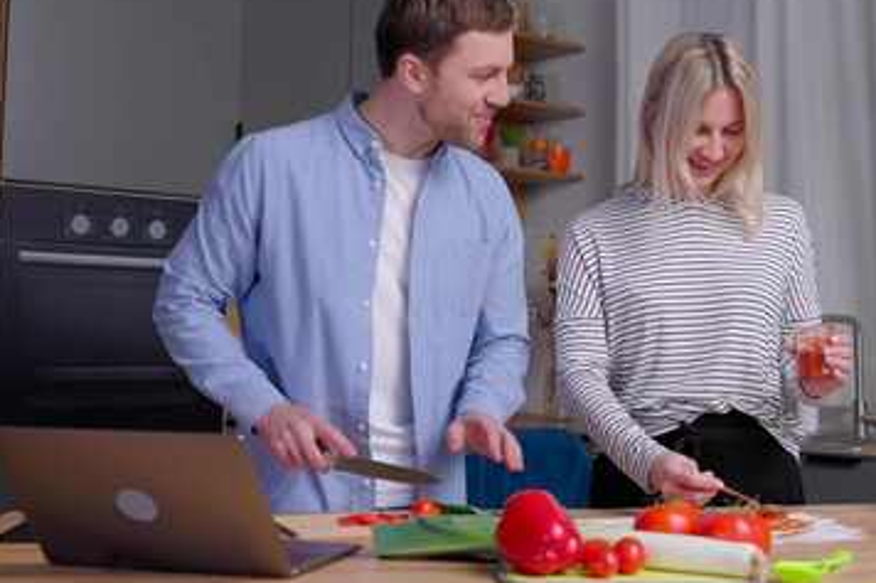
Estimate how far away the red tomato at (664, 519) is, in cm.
137.1
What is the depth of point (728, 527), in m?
1.339
